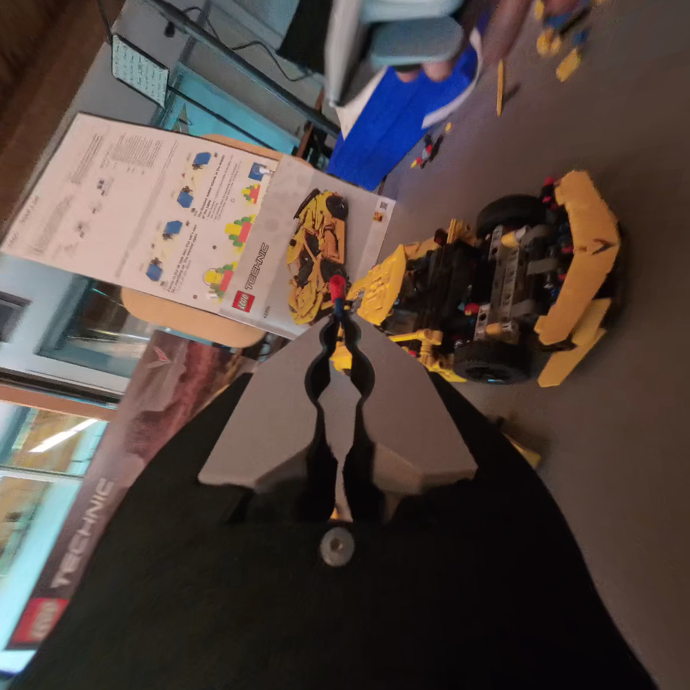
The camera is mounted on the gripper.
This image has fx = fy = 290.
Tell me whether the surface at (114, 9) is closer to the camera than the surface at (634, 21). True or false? False.
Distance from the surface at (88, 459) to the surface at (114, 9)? Roughly 503.3 centimetres.
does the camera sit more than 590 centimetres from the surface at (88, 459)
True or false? False.
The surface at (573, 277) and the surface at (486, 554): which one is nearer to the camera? The surface at (486, 554).
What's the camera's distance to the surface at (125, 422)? Roughly 39.3 centimetres.
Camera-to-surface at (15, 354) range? Roughly 288.5 centimetres.
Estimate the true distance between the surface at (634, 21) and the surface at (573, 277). Roughly 21.4 centimetres.
